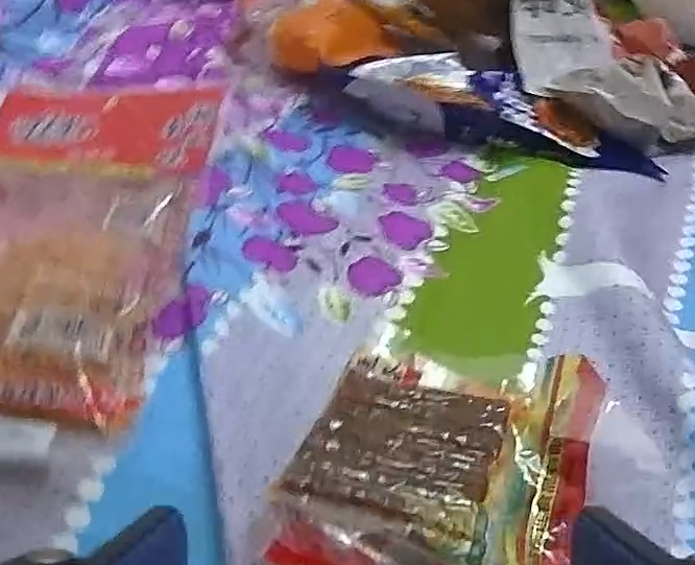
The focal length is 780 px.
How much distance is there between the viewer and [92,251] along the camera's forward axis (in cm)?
26.3

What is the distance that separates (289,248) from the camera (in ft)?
0.891

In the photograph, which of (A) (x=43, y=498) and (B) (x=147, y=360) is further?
(B) (x=147, y=360)

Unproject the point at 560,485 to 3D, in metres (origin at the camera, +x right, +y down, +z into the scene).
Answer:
(0.059, 0.056, 0.205)

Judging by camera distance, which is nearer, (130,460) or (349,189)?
(130,460)

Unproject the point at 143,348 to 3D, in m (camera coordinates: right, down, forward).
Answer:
(-0.064, 0.020, 0.236)

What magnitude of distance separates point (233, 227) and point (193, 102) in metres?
0.077

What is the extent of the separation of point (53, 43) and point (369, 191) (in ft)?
0.769

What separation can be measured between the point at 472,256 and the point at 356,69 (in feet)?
0.400

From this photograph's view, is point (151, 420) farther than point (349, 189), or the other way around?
point (349, 189)

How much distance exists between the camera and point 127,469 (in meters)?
0.209

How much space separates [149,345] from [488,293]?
0.396ft

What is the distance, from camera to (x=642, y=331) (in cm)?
25.5

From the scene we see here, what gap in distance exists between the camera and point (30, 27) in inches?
16.25

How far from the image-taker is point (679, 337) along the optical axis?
0.890 feet

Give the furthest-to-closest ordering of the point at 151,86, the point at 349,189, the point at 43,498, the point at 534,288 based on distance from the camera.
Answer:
1. the point at 151,86
2. the point at 349,189
3. the point at 534,288
4. the point at 43,498

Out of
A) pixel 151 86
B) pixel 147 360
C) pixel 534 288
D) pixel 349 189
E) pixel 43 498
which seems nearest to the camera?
pixel 43 498

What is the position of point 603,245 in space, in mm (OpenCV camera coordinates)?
(98, -15, 286)

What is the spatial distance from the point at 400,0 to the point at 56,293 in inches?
13.43

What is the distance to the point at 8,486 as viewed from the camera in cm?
20.7

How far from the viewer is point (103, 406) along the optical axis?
21.8 cm

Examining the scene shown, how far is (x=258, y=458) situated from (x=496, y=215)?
0.512 feet

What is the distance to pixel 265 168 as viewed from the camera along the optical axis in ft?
1.021
